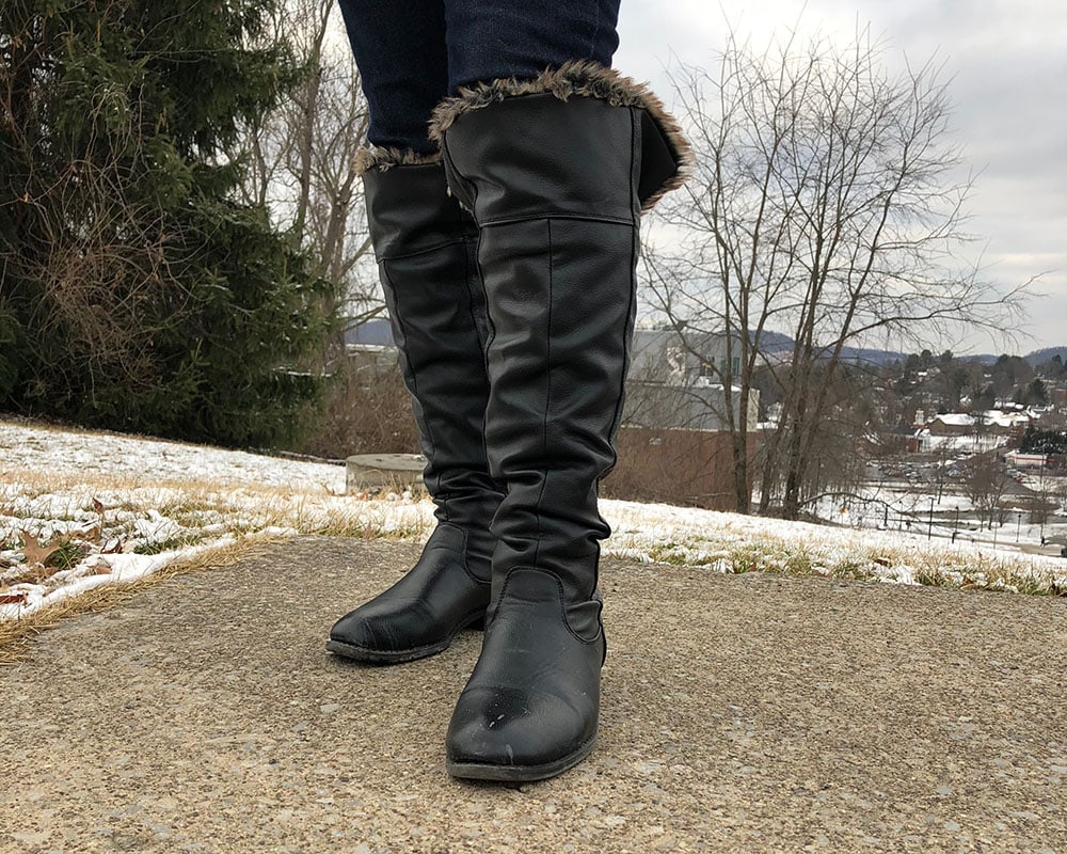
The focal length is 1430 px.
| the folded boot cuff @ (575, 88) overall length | 17 centimeters |
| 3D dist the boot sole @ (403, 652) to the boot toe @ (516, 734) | 24 centimeters |
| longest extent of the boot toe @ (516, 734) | 10 centimeters |
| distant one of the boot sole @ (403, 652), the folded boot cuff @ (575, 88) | The boot sole |
